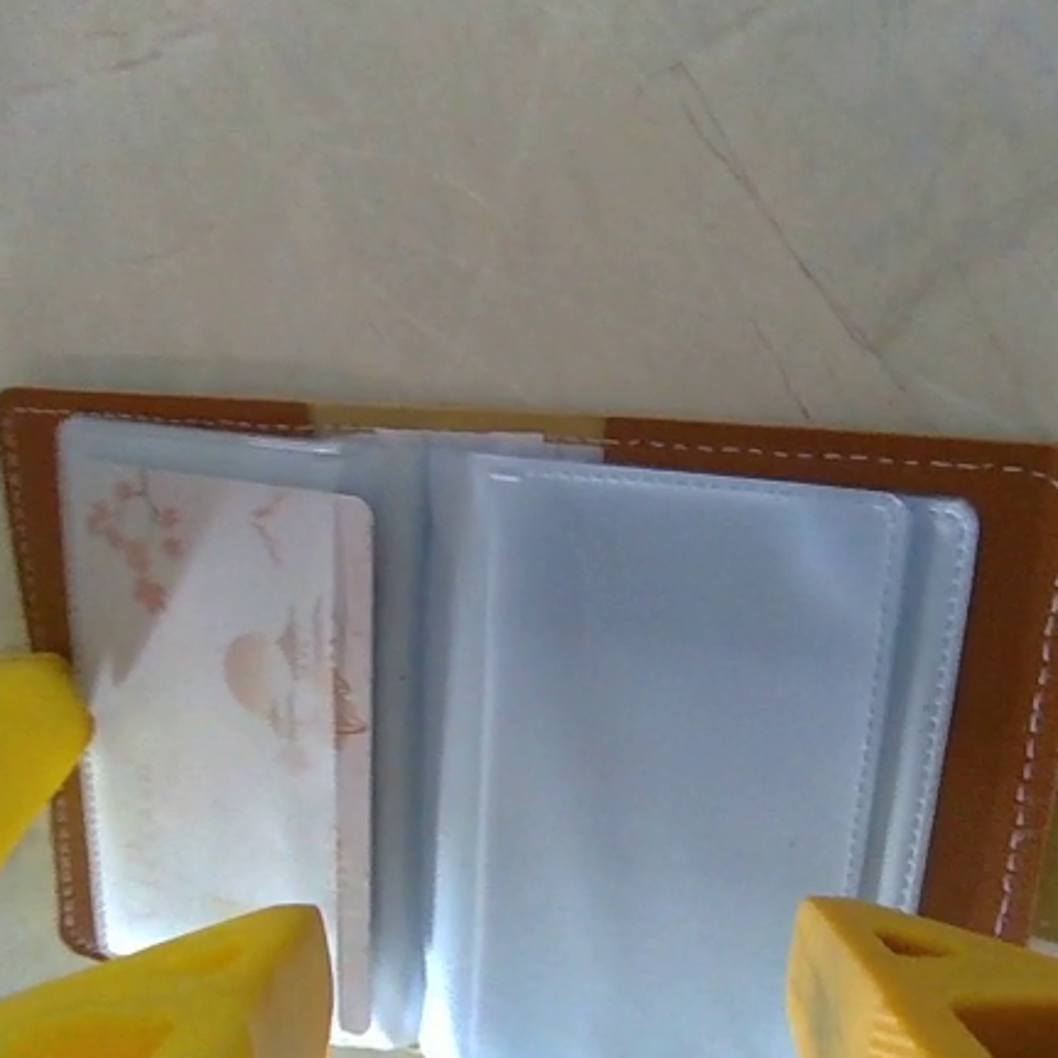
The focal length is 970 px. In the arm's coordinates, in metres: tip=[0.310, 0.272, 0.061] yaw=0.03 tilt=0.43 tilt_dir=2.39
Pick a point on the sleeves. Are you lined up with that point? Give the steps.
Sleeves: at (676, 786)
Going straight down, the gripper lands at: (642, 814)
Gap right in the image ~ 0.004 m
Gap up in the image ~ 0.005 m
Image right, in the arm's axes = (cos(yaw), sin(yaw)) = (cos(0.03), sin(0.03)) = (1.000, 0.030)
Image up, in the arm's axes = (-sin(yaw), cos(yaw)) = (-0.030, 1.000)
Move = gap right * image right + gap up * image up = 0.004 * (1.000, 0.030) + 0.005 * (-0.030, 1.000) = (0.004, 0.005) m
Goal = tip + move = (0.310, 0.272) + (0.004, 0.005) = (0.314, 0.277) m
Length of the move = sqrt(0.004**2 + 0.005**2) = 0.006 m
Lined up (within 0.02 m)? 0.006 < 0.02, so yes
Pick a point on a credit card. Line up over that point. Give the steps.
Credit card: at (234, 740)
Going straight down, the gripper lands at: (642, 814)
Gap right in the image ~ -0.064 m
Gap up in the image ~ 0.005 m
Image right, in the arm's axes = (cos(yaw), sin(yaw)) = (cos(0.03), sin(0.03)) = (1.000, 0.030)
Image up, in the arm's axes = (-sin(yaw), cos(yaw)) = (-0.030, 1.000)
Move = gap right * image right + gap up * image up = -0.064 * (1.000, 0.030) + 0.005 * (-0.030, 1.000) = (-0.064, 0.003) m
Goal = tip + move = (0.310, 0.272) + (-0.064, 0.003) = (0.246, 0.275) m
Length of the move = sqrt((-0.064)**2 + 0.003**2) = 0.064 m
Lined up to begin with (within 0.02 m)? 0.064 >= 0.02, so no
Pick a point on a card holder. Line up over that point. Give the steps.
Card holder: at (1029, 664)
Going straight down, the gripper lands at: (642, 814)
Gap right in the image ~ 0.046 m
Gap up in the image ~ 0.022 m
Image right, in the arm's axes = (cos(yaw), sin(yaw)) = (cos(0.03), sin(0.03)) = (1.000, 0.030)
Image up, in the arm's axes = (-sin(yaw), cos(yaw)) = (-0.030, 1.000)
Move = gap right * image right + gap up * image up = 0.046 * (1.000, 0.030) + 0.022 * (-0.030, 1.000) = (0.045, 0.023) m
Goal = tip + move = (0.310, 0.272) + (0.045, 0.023) = (0.355, 0.295) m
Length of the move = sqrt(0.045**2 + 0.023**2) = 0.051 m
Lined up to begin with (within 0.02 m)? 0.051 >= 0.02, so no
